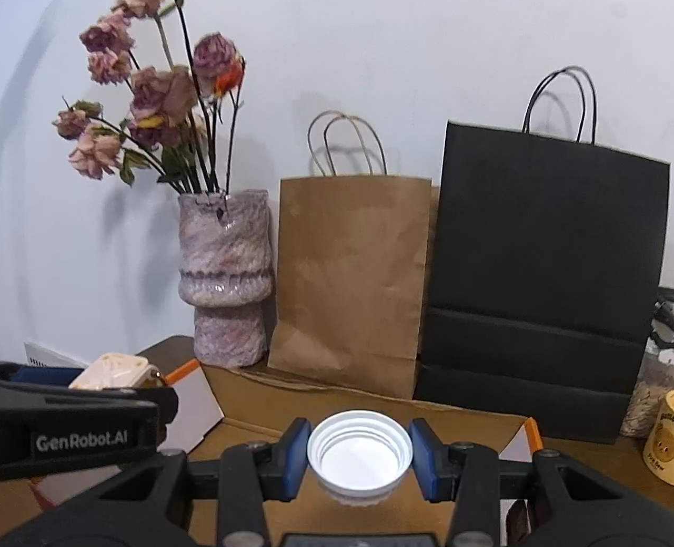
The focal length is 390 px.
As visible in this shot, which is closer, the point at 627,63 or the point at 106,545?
the point at 106,545

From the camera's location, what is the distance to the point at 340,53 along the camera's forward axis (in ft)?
1.658

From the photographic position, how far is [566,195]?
0.346 meters

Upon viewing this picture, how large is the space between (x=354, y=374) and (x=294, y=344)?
0.322ft

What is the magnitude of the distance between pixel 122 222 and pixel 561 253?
752mm

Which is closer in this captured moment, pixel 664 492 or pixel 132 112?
pixel 664 492

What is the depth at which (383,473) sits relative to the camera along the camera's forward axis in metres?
0.117

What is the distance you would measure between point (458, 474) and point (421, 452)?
0.067 ft

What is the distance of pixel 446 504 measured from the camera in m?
0.276

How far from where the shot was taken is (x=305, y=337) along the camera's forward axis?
1.715ft

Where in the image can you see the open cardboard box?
(433, 418)

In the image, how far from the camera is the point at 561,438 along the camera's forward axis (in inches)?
14.46

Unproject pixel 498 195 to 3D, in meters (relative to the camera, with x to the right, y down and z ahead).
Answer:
(0.162, -0.085, 0.373)

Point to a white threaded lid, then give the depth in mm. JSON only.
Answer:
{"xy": [360, 458], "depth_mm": 123}

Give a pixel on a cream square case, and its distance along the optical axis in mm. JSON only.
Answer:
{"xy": [114, 371], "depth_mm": 177}

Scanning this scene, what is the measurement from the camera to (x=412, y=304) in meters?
0.460

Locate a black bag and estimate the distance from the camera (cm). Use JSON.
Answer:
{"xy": [543, 282], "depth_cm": 36.4}

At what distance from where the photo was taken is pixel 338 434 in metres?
0.130

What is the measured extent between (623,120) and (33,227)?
1.286 metres

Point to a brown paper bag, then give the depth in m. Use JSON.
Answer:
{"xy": [354, 282], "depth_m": 0.481}

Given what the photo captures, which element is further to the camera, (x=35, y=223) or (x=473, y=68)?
(x=35, y=223)

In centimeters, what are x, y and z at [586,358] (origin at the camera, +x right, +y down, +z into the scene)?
(26.9, 8.3, 35.2)
